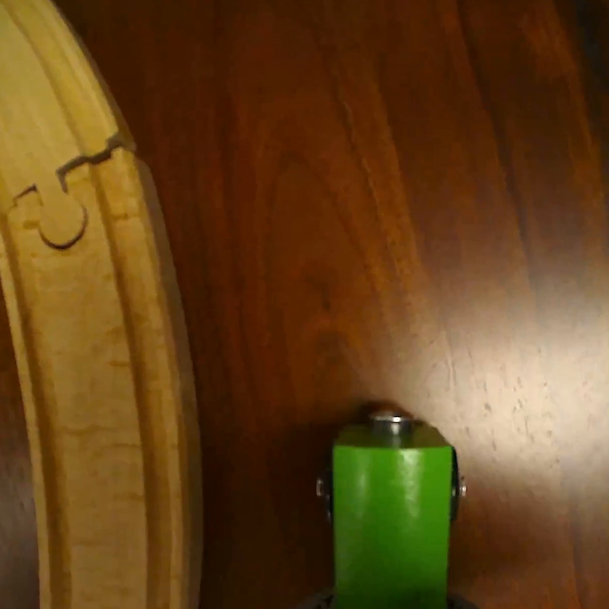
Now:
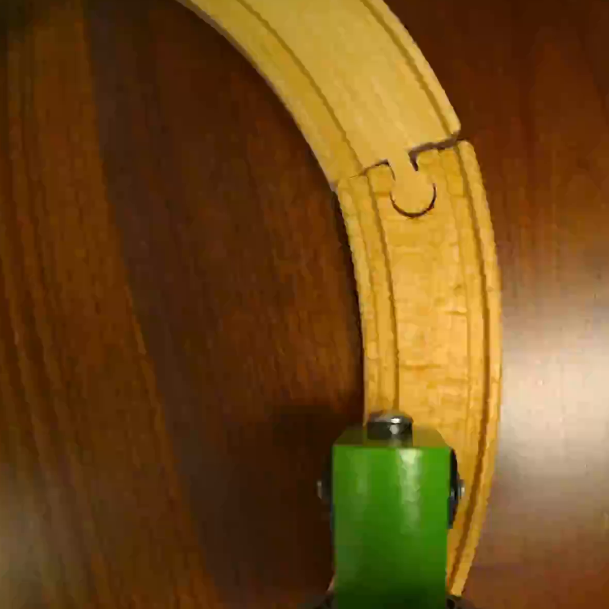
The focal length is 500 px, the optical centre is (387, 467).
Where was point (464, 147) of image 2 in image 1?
[119, 155]
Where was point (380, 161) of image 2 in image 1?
[28, 188]
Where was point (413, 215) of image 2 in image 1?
[62, 247]
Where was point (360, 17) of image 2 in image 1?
[27, 29]
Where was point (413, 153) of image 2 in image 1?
[62, 173]
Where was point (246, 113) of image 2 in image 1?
out of view
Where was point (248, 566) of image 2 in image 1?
out of view
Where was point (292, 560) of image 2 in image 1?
out of view
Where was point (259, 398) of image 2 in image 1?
out of view
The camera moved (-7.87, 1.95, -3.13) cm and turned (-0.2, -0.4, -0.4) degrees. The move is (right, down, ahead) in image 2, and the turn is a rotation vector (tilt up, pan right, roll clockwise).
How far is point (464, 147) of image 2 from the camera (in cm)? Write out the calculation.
Match in image 1: (119, 155)
Lens distortion: too large to triangulate
Depth ~ 13.0 cm
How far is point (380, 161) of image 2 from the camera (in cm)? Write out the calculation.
Match in image 1: (28, 188)
Lens distortion: too large to triangulate
Depth ~ 13.2 cm
